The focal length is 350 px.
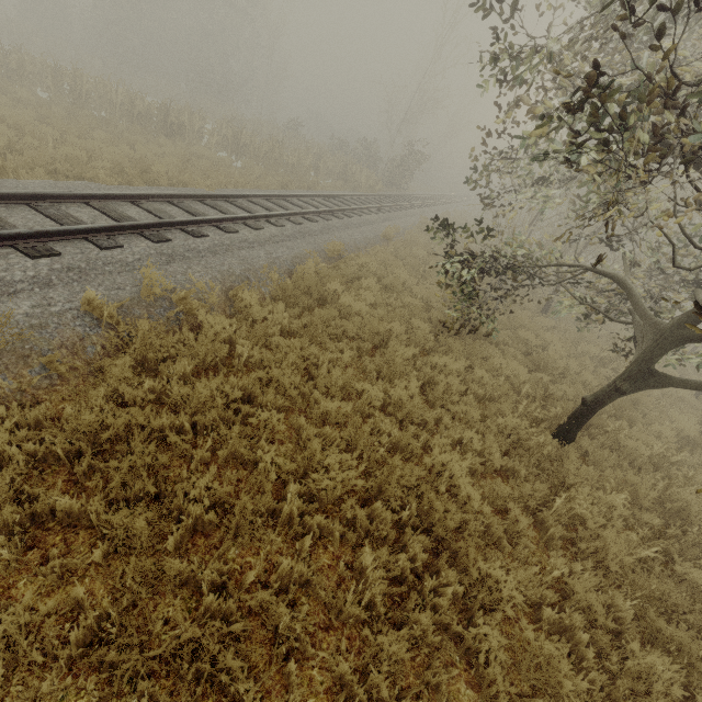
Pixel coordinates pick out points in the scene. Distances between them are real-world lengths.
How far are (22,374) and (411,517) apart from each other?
490 cm

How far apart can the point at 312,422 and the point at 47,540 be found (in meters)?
3.12

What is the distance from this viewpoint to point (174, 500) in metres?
3.38

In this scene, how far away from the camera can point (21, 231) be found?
209 inches

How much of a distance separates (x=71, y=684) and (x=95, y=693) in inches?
15.0

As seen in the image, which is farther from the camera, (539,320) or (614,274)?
(539,320)

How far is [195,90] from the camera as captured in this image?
32.1 m

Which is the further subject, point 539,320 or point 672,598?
point 539,320

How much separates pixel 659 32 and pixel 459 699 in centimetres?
591

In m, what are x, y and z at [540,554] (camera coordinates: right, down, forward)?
(2.56, 2.75, 4.75)

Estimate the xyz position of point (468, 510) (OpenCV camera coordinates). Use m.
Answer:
(1.55, 2.10, 4.62)

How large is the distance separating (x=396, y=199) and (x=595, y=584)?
24.3 meters

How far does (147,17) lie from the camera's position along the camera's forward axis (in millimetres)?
31109

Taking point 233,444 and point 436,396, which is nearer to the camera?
point 233,444

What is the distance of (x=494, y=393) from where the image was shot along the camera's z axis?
730cm

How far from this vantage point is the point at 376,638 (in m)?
3.18

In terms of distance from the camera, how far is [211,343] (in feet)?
16.9

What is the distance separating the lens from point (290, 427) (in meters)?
5.12

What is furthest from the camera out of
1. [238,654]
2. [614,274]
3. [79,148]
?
[79,148]

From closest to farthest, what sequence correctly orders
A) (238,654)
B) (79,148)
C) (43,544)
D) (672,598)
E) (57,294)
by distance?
(238,654)
(43,544)
(672,598)
(57,294)
(79,148)

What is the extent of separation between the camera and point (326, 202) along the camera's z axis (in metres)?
15.7
